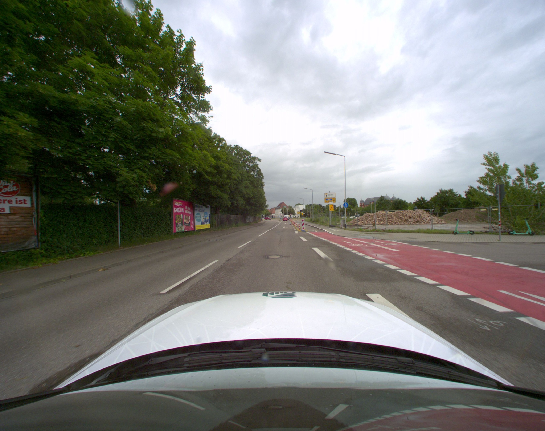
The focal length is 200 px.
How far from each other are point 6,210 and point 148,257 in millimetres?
4198

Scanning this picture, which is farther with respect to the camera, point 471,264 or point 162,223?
point 162,223

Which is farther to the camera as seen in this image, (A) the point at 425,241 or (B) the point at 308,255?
(A) the point at 425,241

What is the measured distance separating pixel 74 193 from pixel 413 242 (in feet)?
50.4

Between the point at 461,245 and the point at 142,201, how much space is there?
18.9 meters

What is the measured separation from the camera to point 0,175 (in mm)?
5649

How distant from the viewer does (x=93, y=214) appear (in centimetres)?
907

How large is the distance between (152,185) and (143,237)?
463cm

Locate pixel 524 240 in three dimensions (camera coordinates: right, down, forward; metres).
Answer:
(14.08, 1.44, 11.58)

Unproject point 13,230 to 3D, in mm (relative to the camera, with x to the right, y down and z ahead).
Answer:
(-8422, 522, 6541)

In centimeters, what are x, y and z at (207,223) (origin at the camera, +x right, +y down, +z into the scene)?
(-745, 94, 2214)

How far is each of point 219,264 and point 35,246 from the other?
6.50 m

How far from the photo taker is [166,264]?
6.83 m

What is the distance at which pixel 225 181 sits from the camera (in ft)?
62.1

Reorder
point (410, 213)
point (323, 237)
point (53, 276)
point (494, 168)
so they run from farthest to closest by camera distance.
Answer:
1. point (410, 213)
2. point (494, 168)
3. point (323, 237)
4. point (53, 276)

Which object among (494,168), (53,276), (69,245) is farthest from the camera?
(494,168)

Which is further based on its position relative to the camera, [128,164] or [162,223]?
[162,223]

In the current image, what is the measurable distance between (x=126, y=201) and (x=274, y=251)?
329 inches

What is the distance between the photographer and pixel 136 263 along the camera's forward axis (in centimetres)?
724

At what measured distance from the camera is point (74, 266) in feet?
21.5

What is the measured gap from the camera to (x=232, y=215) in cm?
3259

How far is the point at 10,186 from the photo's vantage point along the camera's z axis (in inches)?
255

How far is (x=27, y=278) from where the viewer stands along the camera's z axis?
17.1 ft
